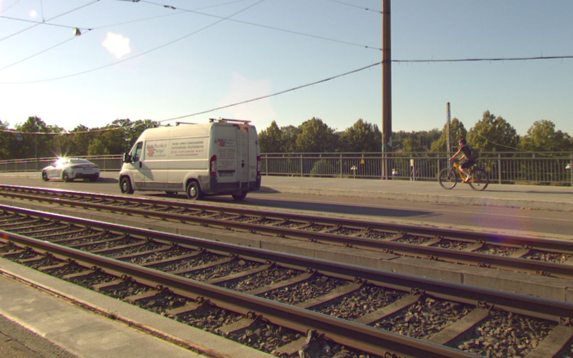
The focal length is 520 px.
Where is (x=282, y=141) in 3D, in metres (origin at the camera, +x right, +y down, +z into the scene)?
(-0.11, -1.14, 16.16)

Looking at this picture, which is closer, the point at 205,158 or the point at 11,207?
the point at 11,207

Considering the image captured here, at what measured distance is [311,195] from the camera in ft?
66.2

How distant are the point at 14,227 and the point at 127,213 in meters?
2.18

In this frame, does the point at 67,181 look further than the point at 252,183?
Yes

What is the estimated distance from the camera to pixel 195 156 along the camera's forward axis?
53.0 ft

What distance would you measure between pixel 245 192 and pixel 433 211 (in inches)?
207

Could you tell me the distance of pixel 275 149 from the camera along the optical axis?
52.4 feet

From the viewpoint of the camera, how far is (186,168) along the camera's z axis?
54.0 ft

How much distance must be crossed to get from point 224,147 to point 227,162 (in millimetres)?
454

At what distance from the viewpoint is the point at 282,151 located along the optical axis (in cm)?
1615

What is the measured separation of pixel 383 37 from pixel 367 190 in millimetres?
8449

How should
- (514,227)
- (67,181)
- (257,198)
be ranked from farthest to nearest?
(67,181)
(257,198)
(514,227)

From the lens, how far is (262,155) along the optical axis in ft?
51.1

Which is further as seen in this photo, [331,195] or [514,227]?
[331,195]

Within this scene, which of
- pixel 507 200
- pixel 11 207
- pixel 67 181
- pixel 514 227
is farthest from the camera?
pixel 67 181

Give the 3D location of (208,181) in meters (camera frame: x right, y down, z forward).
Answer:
(-2.32, 0.04, 15.71)

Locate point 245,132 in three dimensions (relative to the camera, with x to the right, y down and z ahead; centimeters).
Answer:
(-118, -134, 1510)

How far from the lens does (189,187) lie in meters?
16.4

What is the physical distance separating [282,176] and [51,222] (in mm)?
7356

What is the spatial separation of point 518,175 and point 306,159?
10592 mm

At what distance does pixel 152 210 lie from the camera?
12.9 m

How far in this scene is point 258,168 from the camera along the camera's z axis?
15464 mm
